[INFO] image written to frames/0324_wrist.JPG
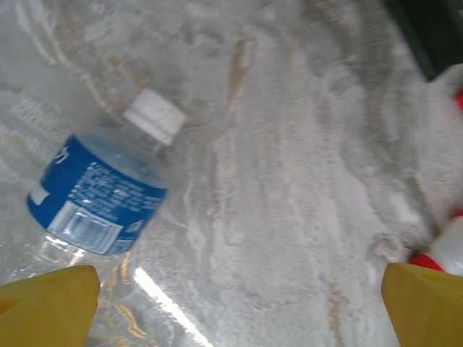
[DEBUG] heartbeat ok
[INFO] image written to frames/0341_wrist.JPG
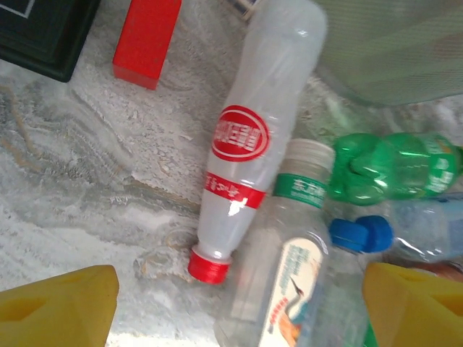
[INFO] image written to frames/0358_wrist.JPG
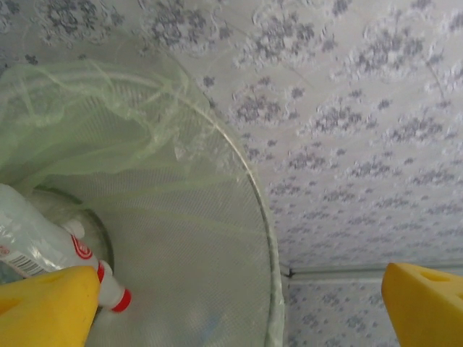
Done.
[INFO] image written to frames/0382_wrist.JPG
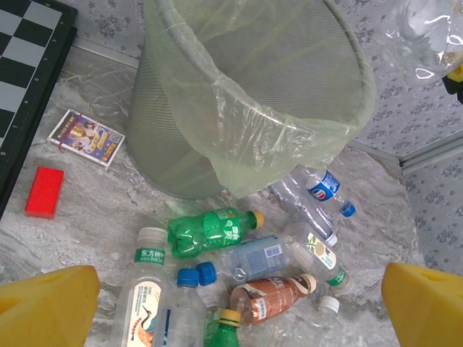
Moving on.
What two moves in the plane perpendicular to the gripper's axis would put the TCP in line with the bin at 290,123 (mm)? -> right by 41 millimetres, then up by 10 millimetres
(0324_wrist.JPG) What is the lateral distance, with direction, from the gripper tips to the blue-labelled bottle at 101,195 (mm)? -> left by 68 millimetres
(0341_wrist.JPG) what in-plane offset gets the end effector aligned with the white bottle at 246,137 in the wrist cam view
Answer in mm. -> right by 5 millimetres, then up by 14 millimetres
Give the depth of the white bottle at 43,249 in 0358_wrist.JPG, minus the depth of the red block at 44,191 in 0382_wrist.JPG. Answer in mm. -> -103 millimetres
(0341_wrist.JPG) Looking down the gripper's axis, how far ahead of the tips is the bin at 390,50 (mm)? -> 141 millimetres
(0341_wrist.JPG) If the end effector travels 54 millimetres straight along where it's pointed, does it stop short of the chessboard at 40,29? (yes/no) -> yes
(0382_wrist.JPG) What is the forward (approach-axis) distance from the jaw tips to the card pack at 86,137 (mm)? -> 328 millimetres
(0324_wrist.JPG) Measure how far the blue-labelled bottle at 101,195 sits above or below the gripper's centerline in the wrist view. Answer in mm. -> up by 2 millimetres
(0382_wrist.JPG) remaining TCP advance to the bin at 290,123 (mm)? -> 154 millimetres
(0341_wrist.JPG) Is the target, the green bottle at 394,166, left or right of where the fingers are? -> right
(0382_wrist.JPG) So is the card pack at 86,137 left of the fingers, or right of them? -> left
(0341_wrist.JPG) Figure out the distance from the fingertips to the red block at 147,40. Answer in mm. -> 161 millimetres
